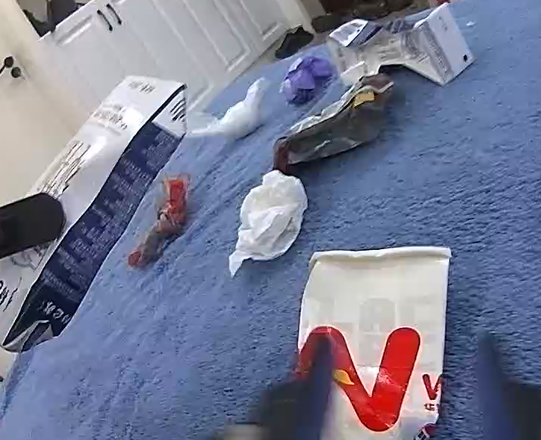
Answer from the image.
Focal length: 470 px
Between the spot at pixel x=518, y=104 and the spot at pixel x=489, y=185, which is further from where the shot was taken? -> The spot at pixel x=518, y=104.
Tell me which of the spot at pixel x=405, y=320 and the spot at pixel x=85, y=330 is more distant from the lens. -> The spot at pixel x=85, y=330.
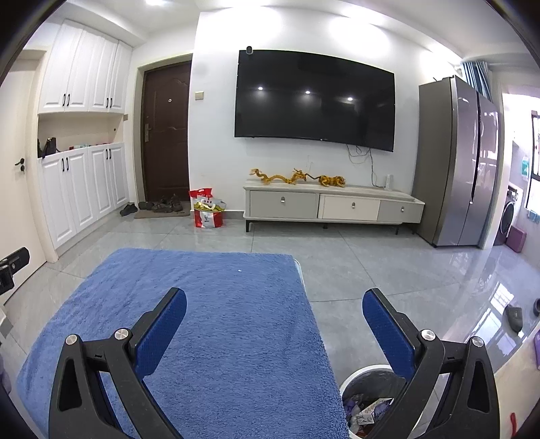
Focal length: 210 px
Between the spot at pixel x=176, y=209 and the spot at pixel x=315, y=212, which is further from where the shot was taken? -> The spot at pixel x=176, y=209.
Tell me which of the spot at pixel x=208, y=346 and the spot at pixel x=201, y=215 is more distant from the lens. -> The spot at pixel x=201, y=215.
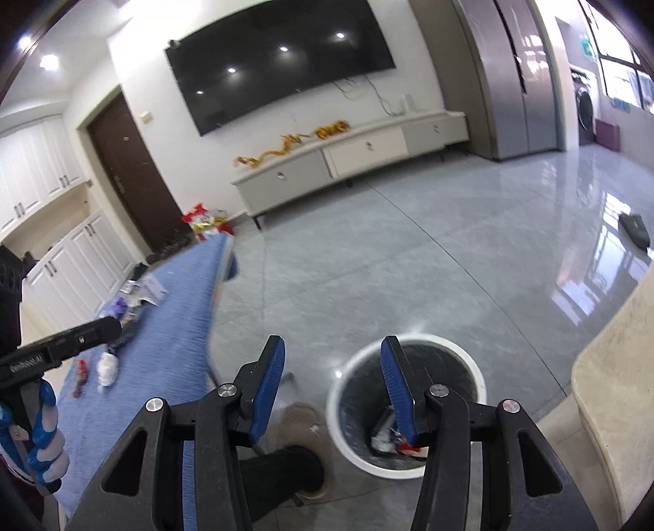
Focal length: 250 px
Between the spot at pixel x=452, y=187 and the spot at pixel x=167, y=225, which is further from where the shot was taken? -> The spot at pixel x=167, y=225.
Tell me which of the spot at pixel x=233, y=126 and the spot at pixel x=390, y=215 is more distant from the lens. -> The spot at pixel x=233, y=126.
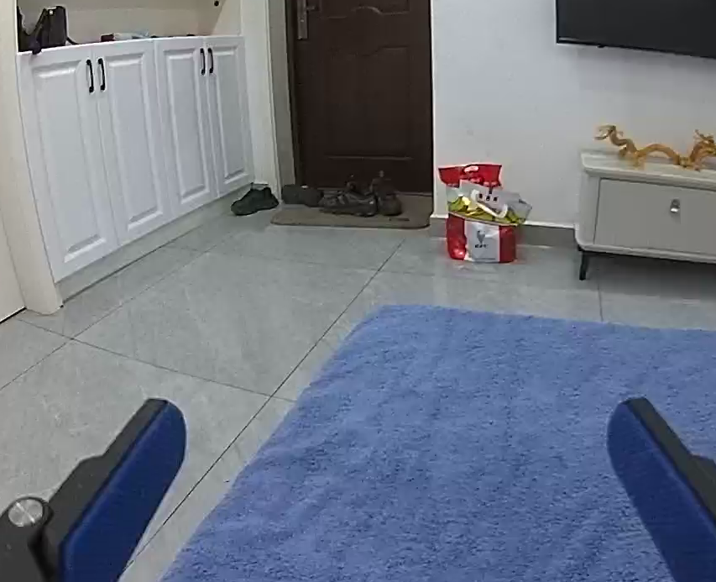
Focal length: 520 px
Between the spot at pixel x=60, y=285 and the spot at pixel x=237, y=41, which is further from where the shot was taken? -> The spot at pixel x=237, y=41.
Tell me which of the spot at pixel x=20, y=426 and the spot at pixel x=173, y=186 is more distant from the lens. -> The spot at pixel x=173, y=186.
